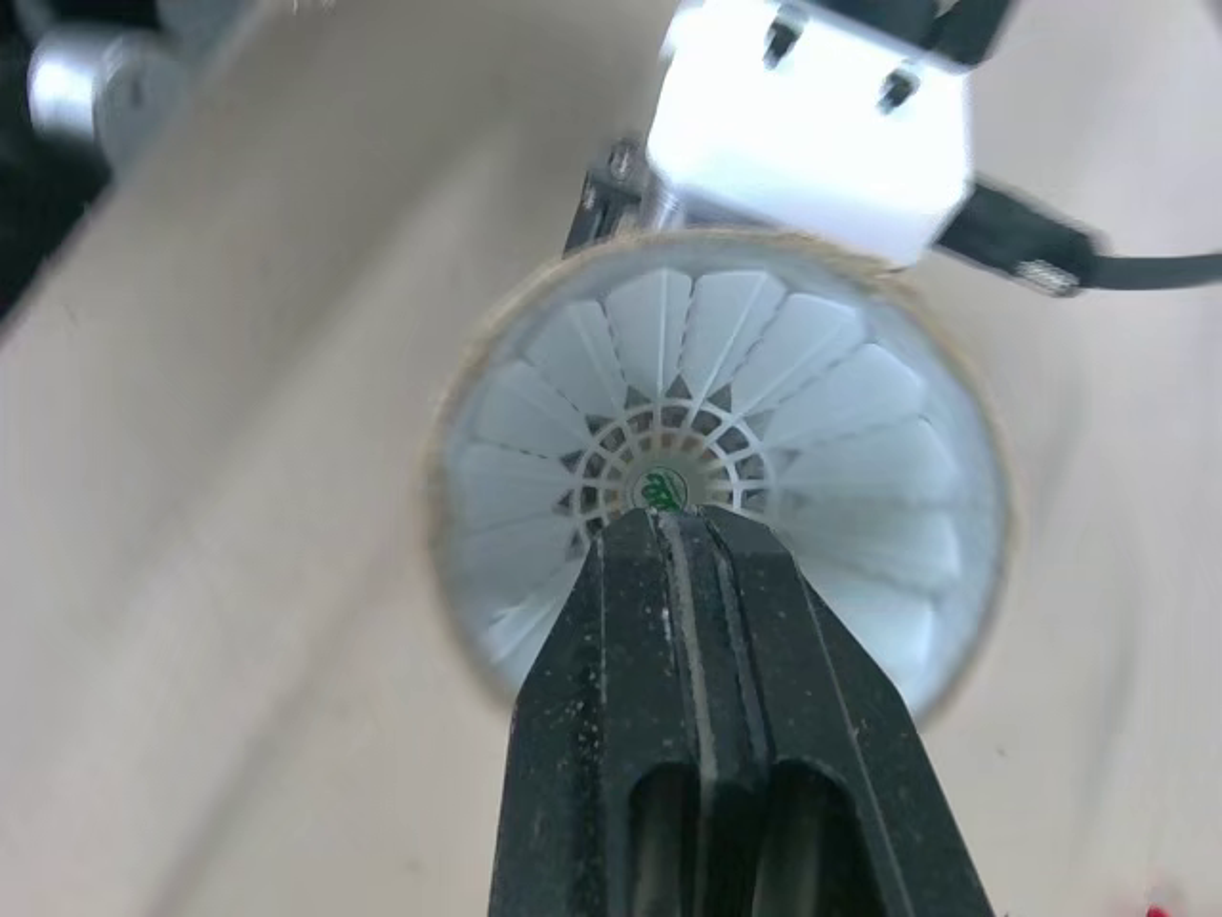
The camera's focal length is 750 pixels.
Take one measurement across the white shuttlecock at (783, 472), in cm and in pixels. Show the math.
Physical size ≈ 7.8 cm
Endpoints: (433, 455), (1003, 484)
Size in the image = √((1003 − 433)² + (484 − 455)²) = 571 px
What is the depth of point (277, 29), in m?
0.257
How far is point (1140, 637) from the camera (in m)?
0.251
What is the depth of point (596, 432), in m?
0.116
